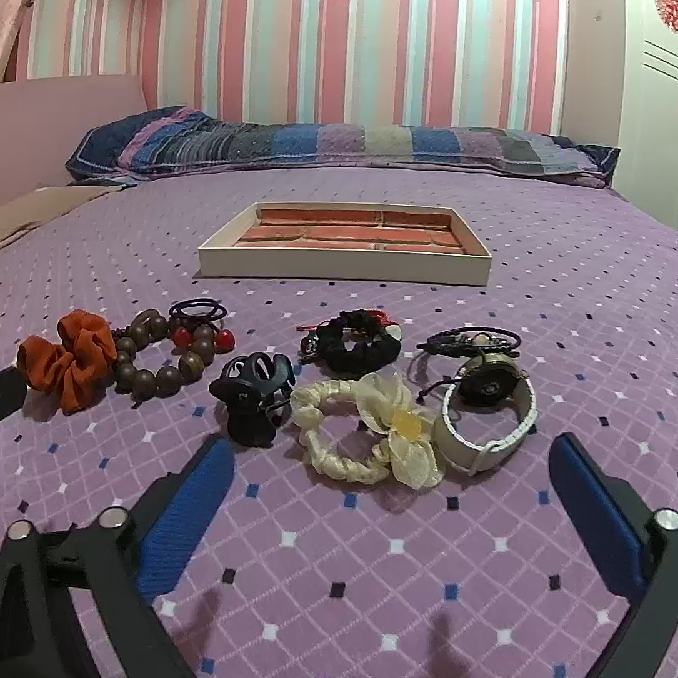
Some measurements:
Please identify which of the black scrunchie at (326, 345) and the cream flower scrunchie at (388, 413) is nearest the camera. It's the cream flower scrunchie.
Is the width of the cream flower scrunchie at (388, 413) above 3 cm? Yes
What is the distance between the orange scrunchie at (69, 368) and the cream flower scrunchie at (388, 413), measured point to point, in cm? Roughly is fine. Close to 23 cm.
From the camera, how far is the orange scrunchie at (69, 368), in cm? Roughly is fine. Looks like 21 cm.
